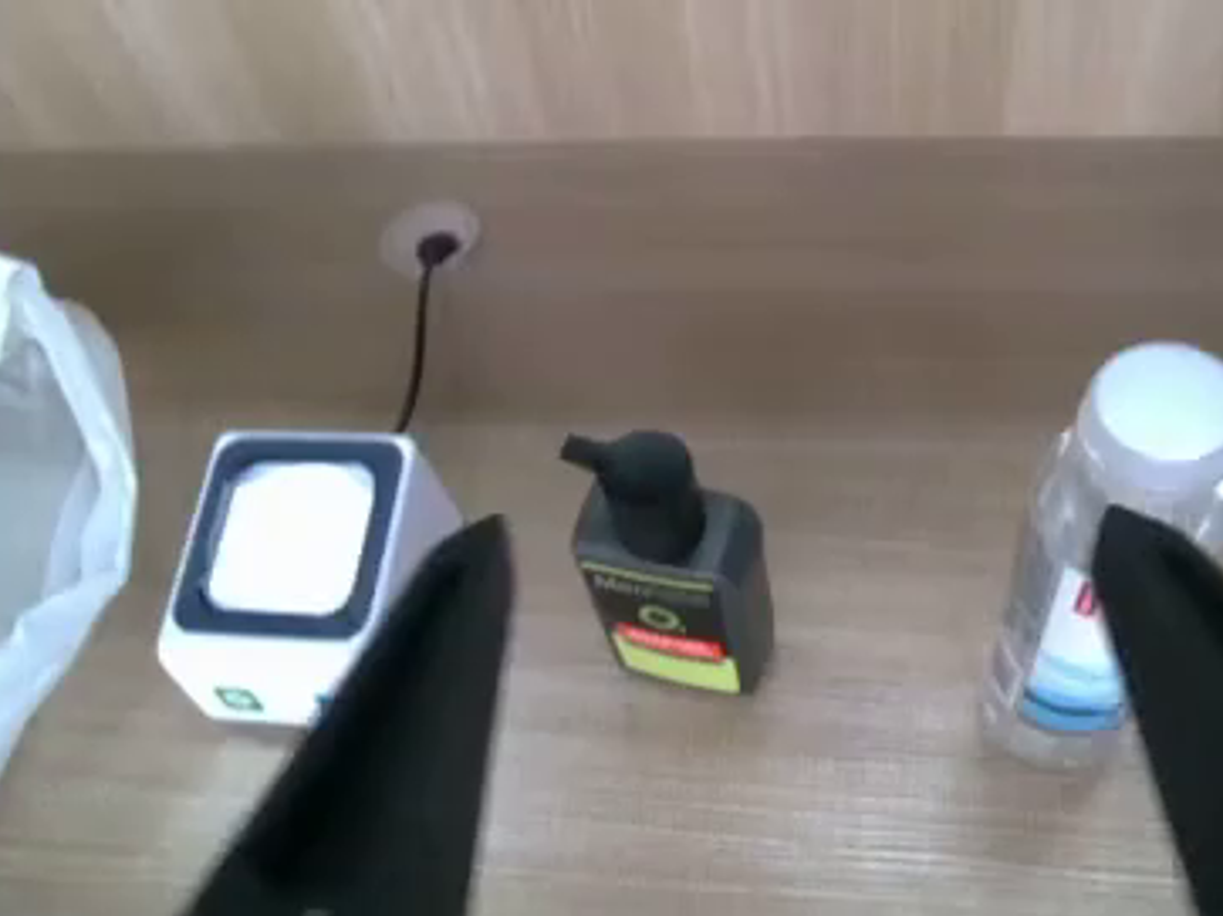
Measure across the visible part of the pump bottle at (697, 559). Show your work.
Actual size: about 6.7 cm
Edge pixels: (583, 576), (763, 550)
Size in the image = sqrt((763 - 583)^2 + (576 - 550)^2) = 182 px
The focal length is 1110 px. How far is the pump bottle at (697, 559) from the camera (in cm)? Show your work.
Depth = focal length * actual size / size in the image = 1110 * 6.7 / 182 = 40.9 cm
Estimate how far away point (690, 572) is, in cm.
39.0
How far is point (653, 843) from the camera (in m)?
0.45
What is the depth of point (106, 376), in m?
0.49
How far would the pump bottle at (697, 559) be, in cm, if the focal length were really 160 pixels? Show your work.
Depth = focal length * actual size / size in the image = 160 * 6.7 / 182 = 5.9 cm
